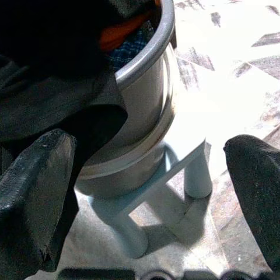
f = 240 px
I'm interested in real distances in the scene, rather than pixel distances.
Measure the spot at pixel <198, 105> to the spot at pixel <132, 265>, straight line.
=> approx. 58.0 cm
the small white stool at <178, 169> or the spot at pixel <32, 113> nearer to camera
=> the spot at pixel <32, 113>
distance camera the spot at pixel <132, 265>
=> approx. 63.2 cm
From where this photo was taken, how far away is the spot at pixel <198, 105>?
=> approx. 88.5 cm
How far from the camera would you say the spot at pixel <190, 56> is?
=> approx. 104.3 cm
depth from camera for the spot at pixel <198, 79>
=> approx. 96.0 cm
